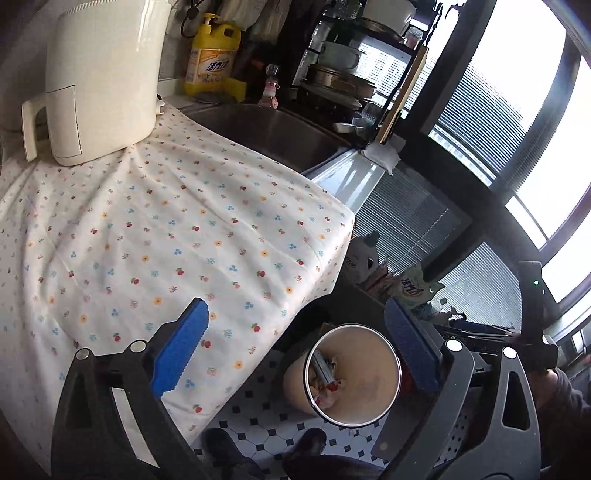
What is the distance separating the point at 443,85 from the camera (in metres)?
0.49

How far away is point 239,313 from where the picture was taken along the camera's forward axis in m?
0.19

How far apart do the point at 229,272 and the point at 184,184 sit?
0.461ft

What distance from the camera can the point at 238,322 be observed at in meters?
0.18

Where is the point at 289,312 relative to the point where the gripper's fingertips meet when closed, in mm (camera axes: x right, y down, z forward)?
(-6, 39, 81)

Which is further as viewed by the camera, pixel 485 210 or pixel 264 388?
pixel 264 388

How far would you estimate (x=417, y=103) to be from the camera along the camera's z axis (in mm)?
572

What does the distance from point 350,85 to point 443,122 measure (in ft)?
1.17

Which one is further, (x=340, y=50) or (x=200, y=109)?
(x=340, y=50)

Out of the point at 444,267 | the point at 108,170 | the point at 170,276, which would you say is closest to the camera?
the point at 170,276

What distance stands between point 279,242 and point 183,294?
11.8cm

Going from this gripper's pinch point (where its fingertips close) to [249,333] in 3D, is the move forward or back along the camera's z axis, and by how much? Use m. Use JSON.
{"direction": "forward", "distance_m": 0.048}

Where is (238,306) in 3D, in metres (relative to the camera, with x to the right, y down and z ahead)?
(-0.051, 0.062, 0.191)

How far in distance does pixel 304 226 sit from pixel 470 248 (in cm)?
83.2

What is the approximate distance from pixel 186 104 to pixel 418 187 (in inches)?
31.35

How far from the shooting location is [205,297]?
0.609ft

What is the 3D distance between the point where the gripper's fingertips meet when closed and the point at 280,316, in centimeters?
8.2

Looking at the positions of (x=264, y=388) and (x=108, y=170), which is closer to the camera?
(x=108, y=170)

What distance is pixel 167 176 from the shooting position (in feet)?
0.87

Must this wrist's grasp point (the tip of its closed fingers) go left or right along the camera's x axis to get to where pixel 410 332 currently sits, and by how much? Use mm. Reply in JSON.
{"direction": "right", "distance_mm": 52}

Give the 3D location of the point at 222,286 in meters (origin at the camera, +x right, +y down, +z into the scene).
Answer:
(-0.066, 0.046, 0.199)

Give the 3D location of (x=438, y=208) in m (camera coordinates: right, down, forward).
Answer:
(0.544, -0.108, 0.737)

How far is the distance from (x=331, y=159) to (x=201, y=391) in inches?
17.70

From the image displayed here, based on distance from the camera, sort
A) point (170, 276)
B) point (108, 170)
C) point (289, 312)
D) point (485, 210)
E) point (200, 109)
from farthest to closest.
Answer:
1. point (485, 210)
2. point (200, 109)
3. point (108, 170)
4. point (289, 312)
5. point (170, 276)

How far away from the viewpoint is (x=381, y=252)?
974 millimetres

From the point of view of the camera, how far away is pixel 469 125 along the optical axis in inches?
20.28

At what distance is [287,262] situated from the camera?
0.24 m
